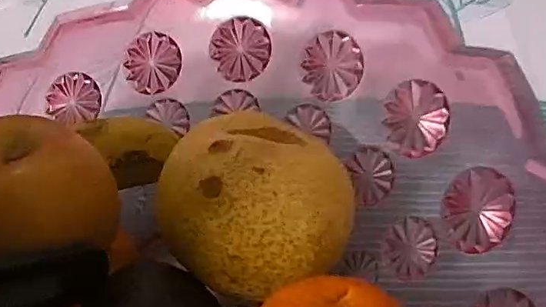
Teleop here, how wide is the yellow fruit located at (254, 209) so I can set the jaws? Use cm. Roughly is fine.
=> 6 cm
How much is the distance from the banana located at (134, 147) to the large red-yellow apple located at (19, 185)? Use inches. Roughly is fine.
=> 3 in
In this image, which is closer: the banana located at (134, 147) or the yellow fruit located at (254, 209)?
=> The yellow fruit
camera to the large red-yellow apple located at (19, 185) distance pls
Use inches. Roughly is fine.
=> 4 in
